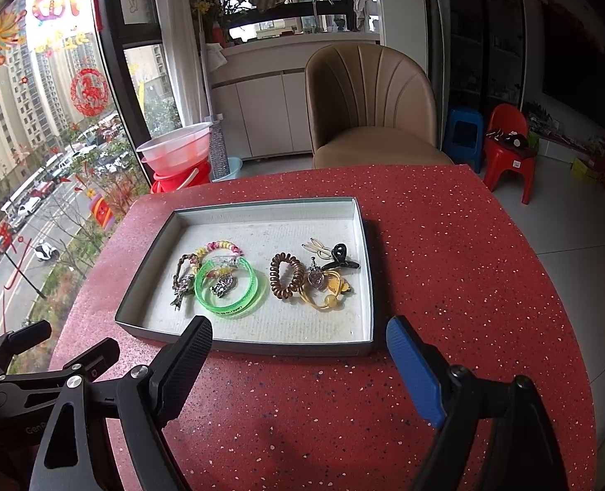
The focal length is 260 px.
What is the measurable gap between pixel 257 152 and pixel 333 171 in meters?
1.343

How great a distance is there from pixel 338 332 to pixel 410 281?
0.354 ft

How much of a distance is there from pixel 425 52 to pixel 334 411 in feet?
5.330

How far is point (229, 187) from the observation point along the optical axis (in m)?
0.482

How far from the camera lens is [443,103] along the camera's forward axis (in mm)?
1197

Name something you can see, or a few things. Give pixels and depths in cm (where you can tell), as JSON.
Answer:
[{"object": "beige chair", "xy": [372, 106], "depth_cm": 94.4}, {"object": "brown spiral hair tie", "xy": [287, 278]}, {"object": "beaded bracelet", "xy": [220, 247]}, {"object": "yellow hair tie", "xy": [324, 294]}, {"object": "shallow grey tray", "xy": [264, 344], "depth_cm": 20.9}, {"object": "green bangle", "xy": [229, 288]}]

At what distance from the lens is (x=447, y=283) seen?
26.9cm

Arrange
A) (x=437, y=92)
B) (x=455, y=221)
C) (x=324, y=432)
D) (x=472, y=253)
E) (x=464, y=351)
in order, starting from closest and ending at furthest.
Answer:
(x=324, y=432), (x=464, y=351), (x=472, y=253), (x=455, y=221), (x=437, y=92)

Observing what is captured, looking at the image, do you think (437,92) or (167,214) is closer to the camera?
(167,214)

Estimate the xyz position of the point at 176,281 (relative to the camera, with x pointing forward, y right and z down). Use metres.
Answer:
(0.303, -0.166, 0.047)

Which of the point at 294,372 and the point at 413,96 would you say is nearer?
the point at 294,372

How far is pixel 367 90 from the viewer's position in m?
0.908

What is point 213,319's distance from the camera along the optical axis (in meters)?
0.268

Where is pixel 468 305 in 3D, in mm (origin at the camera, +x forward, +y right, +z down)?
(243, 192, 68)

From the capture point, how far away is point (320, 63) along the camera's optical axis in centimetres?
80.7

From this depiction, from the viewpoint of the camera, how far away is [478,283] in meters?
0.262

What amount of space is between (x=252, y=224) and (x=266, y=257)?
75mm

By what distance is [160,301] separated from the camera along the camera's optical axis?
291 mm
